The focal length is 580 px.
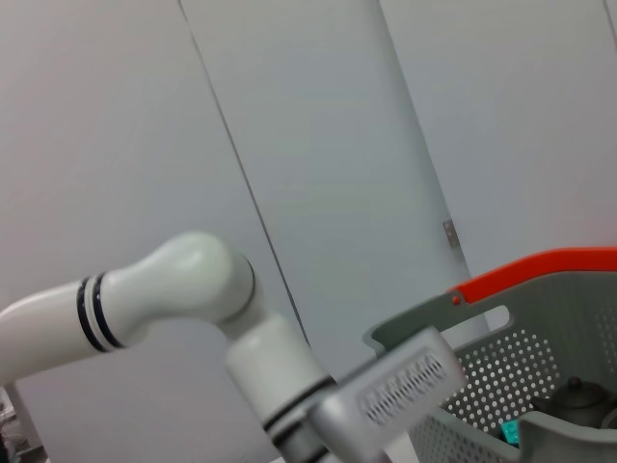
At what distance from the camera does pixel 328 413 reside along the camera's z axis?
360 mm

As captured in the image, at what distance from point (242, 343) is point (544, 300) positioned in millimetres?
370

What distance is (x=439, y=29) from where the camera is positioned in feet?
2.30

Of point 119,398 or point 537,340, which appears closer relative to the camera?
point 537,340

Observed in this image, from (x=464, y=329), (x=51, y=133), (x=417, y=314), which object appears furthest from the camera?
(x=464, y=329)

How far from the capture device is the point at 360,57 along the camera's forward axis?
812 mm

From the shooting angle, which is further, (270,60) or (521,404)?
(270,60)

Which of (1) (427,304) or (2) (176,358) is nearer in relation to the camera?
(1) (427,304)

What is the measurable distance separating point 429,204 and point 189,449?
490 millimetres

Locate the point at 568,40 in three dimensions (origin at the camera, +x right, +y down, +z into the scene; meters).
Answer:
(0.233, -0.178, 0.541)

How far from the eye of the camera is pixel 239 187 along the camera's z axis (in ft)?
2.64

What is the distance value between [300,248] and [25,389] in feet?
1.36

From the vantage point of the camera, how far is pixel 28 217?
2.514ft

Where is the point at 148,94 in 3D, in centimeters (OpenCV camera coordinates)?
(-21.7, -18.6, 77.2)

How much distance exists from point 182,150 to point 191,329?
247 millimetres

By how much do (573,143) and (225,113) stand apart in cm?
43.7

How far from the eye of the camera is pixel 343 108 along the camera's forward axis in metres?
0.82

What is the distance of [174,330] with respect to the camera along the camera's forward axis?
81.4cm

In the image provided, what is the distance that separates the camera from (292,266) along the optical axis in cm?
83.1

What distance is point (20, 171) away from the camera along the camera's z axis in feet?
2.49

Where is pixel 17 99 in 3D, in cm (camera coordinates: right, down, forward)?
(-37.6, -17.2, 74.9)

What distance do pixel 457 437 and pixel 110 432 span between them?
0.56m

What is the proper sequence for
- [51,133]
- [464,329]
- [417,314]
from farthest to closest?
[464,329] → [51,133] → [417,314]
